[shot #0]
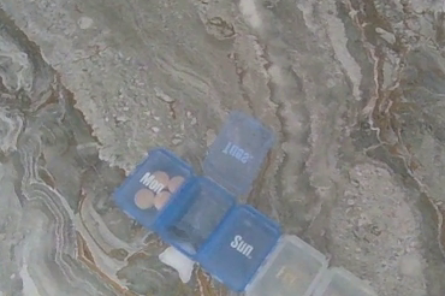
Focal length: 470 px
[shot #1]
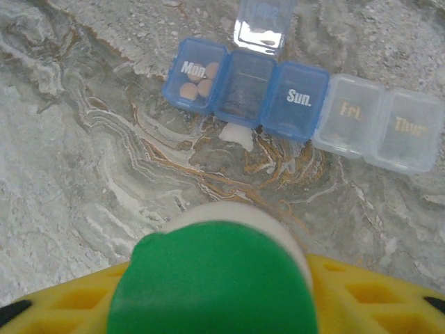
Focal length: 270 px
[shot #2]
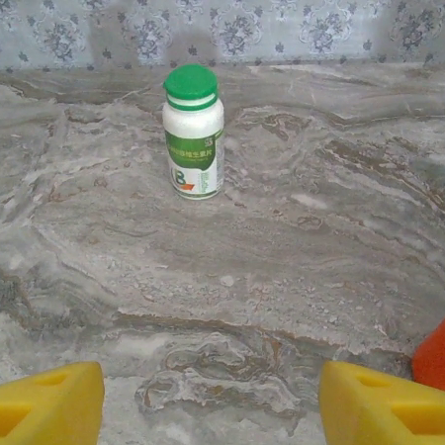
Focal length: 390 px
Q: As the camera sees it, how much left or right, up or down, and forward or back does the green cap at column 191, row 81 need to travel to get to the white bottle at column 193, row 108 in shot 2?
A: right 2 mm, down 21 mm, back 1 mm
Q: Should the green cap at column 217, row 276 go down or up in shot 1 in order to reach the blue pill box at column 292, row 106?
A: up
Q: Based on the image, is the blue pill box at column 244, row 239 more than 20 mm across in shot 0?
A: yes
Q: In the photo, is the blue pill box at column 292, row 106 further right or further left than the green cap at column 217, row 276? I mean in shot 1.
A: right
